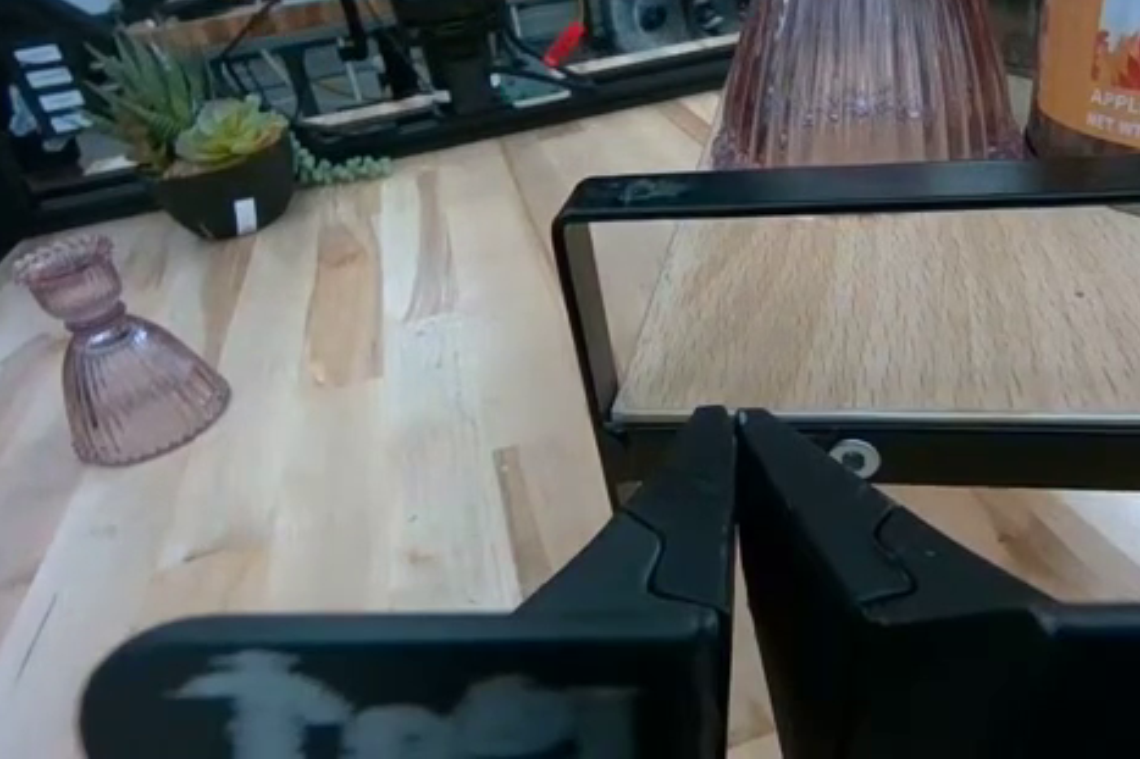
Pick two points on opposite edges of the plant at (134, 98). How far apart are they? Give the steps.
True size ≈ 6.9 cm
Endpoints: (113, 136), (162, 51)
Size in the image = √((162 - 113)² + (136 - 51)²) = 98 px
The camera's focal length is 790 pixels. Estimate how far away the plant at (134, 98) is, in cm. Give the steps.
Distance = focal length · true size / size in the image = 790 · 6.9 / 98 = 55.6 cm
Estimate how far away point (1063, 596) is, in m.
0.244
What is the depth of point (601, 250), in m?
0.114
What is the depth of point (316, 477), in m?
0.335
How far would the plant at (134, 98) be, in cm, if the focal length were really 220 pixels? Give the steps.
Distance = focal length · true size / size in the image = 220 · 6.9 / 98 = 15.5 cm
